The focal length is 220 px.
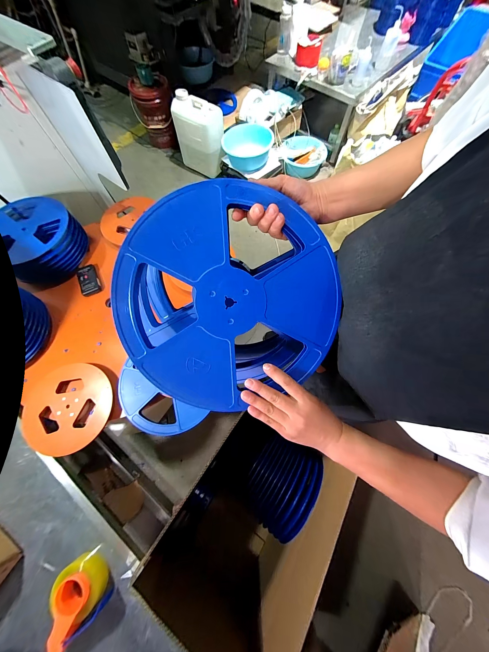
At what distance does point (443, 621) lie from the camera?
892mm

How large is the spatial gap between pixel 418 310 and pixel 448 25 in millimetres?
2623

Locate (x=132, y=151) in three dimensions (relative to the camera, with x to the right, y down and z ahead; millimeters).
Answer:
(-895, -1391, 1753)

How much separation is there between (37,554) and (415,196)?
1.17 meters

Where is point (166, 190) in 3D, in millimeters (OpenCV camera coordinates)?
(-592, -1026, 1661)

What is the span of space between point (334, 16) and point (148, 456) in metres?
3.03

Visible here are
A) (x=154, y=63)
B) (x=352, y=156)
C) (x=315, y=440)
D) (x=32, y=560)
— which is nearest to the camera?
(x=315, y=440)

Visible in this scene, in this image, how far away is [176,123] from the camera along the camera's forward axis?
54.92 inches

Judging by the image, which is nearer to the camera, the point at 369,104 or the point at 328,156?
the point at 369,104

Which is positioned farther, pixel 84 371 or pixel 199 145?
pixel 199 145

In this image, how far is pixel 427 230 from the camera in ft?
0.63

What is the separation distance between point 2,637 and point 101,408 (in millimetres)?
583

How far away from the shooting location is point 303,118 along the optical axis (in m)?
1.58

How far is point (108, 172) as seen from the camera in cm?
85.7

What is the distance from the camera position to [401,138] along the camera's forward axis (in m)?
0.96

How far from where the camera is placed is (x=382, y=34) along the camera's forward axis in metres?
1.44

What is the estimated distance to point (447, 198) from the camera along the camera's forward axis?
18.5 centimetres

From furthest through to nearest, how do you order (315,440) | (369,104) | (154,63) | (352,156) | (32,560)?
(154,63), (369,104), (352,156), (32,560), (315,440)

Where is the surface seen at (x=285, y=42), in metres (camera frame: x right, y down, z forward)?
(0.257, -1.799, 1.395)

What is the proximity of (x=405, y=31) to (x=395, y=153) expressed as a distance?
6.964 ft

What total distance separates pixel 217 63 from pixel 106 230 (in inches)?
65.36

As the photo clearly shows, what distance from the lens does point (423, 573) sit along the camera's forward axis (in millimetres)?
1004

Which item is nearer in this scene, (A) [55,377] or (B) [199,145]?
(A) [55,377]
